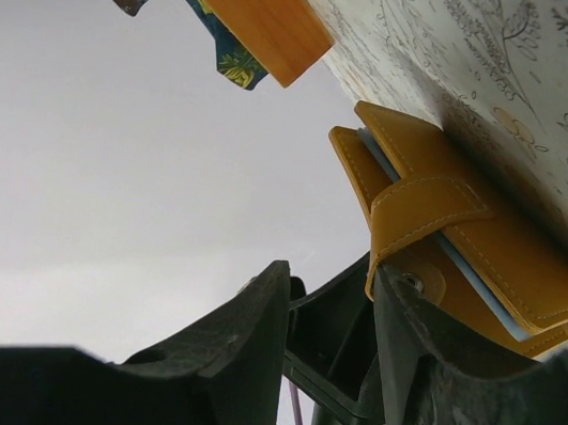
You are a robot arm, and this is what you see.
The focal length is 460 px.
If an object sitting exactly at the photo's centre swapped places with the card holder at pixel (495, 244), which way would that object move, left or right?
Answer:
Right
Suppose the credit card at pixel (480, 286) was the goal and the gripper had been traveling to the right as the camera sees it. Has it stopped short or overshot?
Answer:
Stopped short
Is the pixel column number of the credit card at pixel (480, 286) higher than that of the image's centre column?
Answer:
Yes
